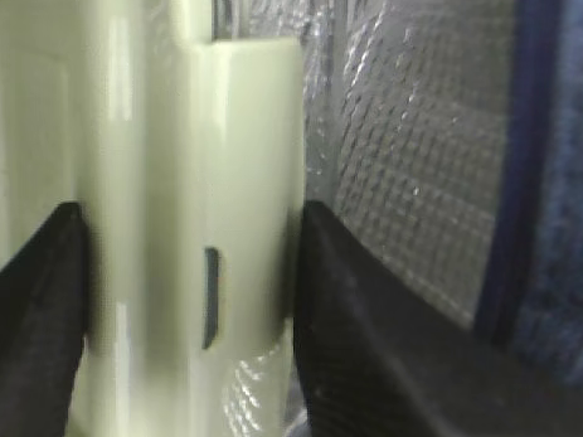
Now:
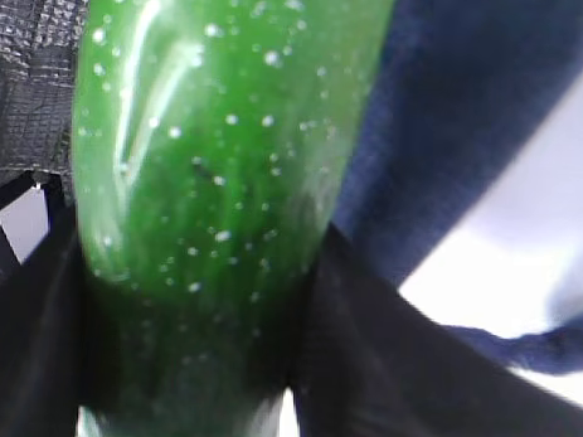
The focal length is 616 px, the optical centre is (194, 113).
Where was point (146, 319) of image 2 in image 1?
moved
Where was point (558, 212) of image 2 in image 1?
out of view
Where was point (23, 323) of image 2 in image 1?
on the gripper
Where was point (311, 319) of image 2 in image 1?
on the gripper
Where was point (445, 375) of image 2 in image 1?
on the gripper
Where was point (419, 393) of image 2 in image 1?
on the gripper
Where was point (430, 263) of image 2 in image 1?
out of view
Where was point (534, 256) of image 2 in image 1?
out of view
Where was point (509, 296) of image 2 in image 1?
out of view
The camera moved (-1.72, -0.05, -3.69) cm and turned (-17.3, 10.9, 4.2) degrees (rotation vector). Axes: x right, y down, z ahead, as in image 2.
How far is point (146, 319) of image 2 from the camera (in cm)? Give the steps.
In image 1: it moved, so can't triangulate
Depth by eye ≈ 8.8 cm
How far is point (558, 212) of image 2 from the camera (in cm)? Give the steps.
In image 1: out of view, so can't triangulate
Depth by eye ≈ 20.3 cm
